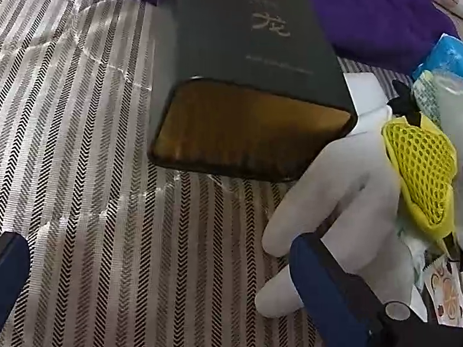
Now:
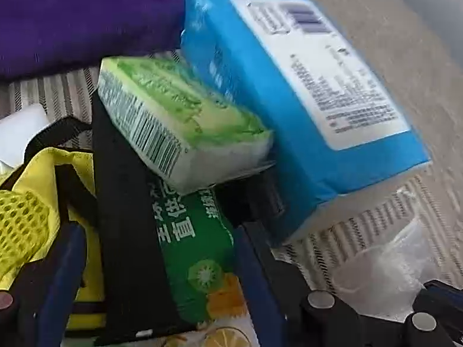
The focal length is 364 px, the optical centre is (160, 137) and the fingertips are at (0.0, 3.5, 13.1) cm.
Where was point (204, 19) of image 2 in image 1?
[455, 64]
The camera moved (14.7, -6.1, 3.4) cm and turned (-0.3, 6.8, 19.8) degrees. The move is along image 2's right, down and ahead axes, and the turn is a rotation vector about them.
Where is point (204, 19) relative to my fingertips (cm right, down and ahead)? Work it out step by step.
Match in image 1: (455, 64)
Lens distortion: too large to triangulate
Estimated depth ≈ 20.2 cm
Right of the camera ≈ 2.6 cm
Down from the camera ≈ -6.9 cm
Offset = (right, down, depth) - fingertips = (2.6, -6.9, 20.2) - (0.0, 3.5, 13.1) = (2.6, -10.4, 7.1) cm
Between the fingers? no
